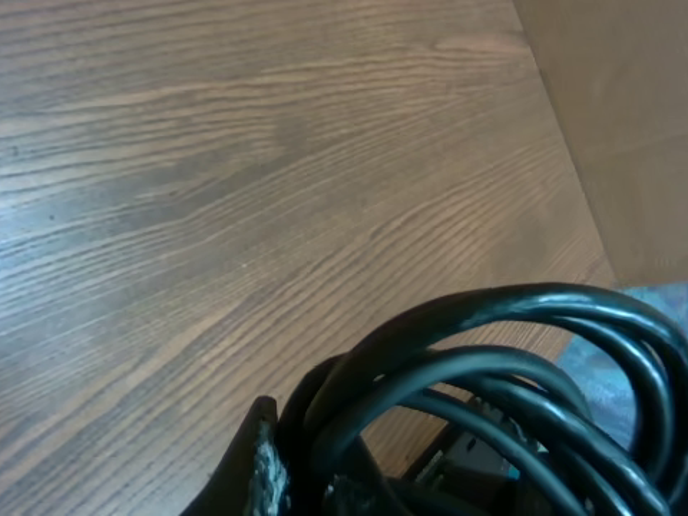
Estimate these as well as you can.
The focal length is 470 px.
Find which of the spot at (386, 218) and the spot at (476, 93) lies farther from the camera. the spot at (476, 93)
Find which of the spot at (558, 116) and the table located at (138, 172) lies farther from the camera. the spot at (558, 116)
Find which of the spot at (645, 240) and the spot at (209, 258) lies farther from the camera. the spot at (645, 240)
How far away from the viewer does the spot at (244, 263) sit? 34.7 cm
Distance of the spot at (79, 32) from the lens? 29.5 cm
Give the 3D distance separating the spot at (558, 116) and the spot at (209, 258). 64.3 cm
In three-dimensional space, how far apart are the spot at (244, 263) and the table located at (138, 172)? 9.8 cm
